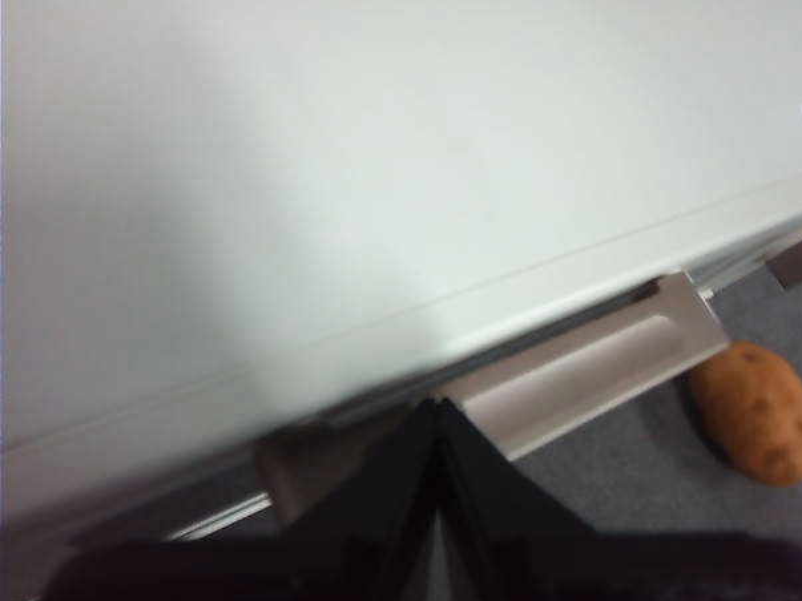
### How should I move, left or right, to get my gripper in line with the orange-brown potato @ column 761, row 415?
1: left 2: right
2

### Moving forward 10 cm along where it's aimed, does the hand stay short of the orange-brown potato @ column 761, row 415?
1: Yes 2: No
1

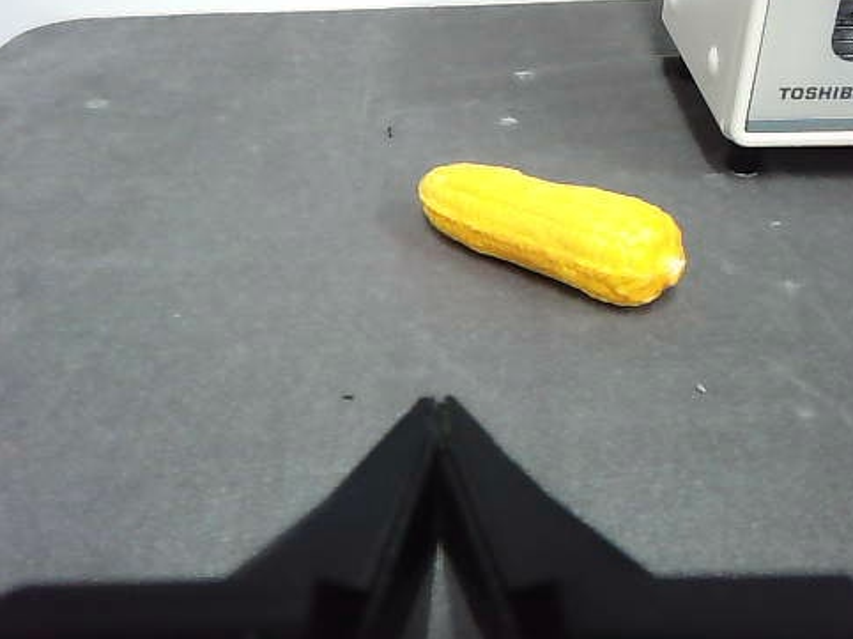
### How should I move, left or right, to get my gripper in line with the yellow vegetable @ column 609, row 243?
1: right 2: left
1

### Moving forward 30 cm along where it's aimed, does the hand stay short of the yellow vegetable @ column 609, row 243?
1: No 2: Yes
1

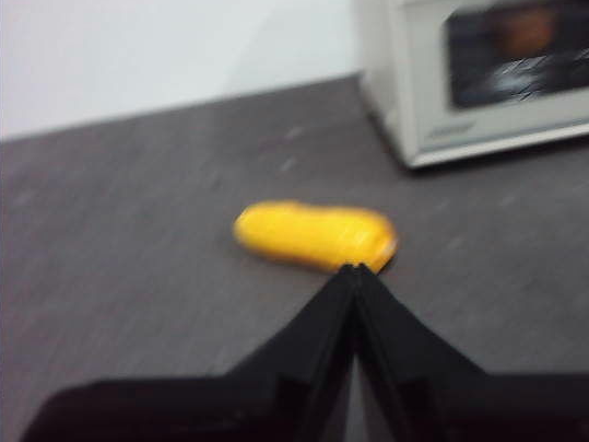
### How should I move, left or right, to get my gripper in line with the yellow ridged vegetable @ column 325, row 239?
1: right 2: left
2

